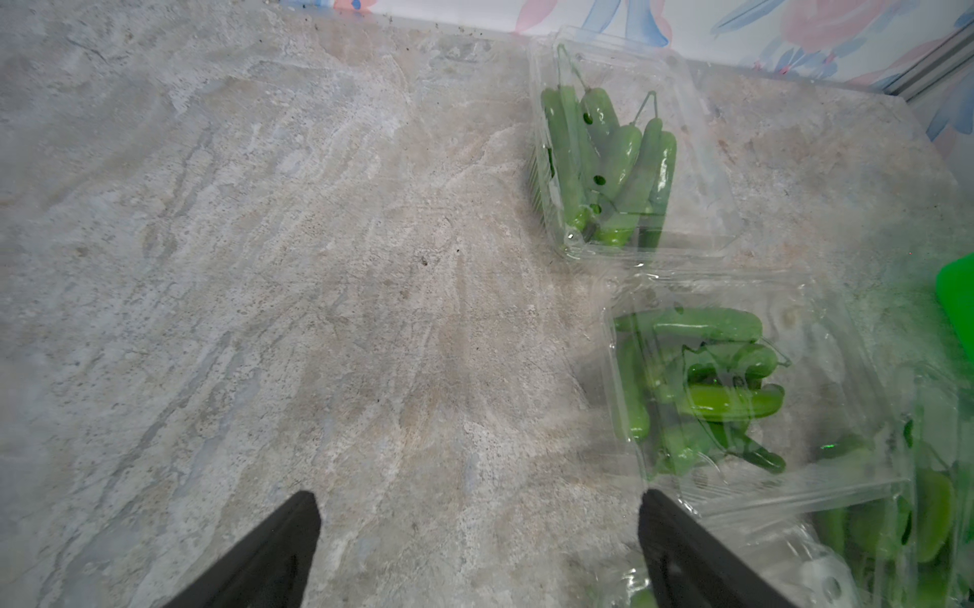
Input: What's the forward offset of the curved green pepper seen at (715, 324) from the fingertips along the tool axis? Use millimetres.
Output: 132 mm.
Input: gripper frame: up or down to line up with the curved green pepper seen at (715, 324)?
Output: Down.
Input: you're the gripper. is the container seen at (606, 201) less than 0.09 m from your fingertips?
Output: No.
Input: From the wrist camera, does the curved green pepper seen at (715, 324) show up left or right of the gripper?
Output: Right.
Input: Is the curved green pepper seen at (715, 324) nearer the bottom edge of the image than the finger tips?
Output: No.
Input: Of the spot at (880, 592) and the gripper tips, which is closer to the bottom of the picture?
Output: The spot at (880, 592).
